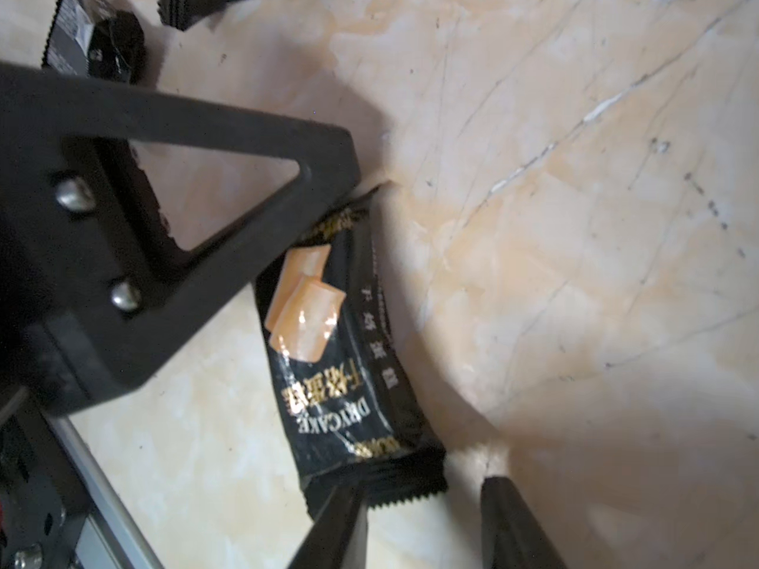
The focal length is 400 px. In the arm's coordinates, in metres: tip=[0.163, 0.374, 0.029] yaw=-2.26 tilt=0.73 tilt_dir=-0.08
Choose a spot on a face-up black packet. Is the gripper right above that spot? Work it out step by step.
Face-up black packet: at (357, 427)
Spot straight below the gripper: (444, 490)
Offset right in the picture ≈ -0.019 m
Offset up in the picture ≈ 0.017 m
Picture right, in the arm's axes = (cos(yaw), sin(yaw)) = (cos(-2.26), sin(-2.26)) = (-0.636, -0.772)
Picture up, in the arm's axes = (-sin(yaw), cos(yaw)) = (0.772, -0.636)
Move = offset right · picture right + offset up · picture up = -0.019 · (-0.636, -0.772) + 0.017 · (0.772, -0.636) = (0.025, 0.004) m
New position = tip + move = (0.163, 0.374) + (0.025, 0.004) = (0.188, 0.378) m
Distance to move = √(0.025² + 0.004²) = 0.025 m
Lined up (within 0.02 m)? 0.025 ≥ 0.02, so no
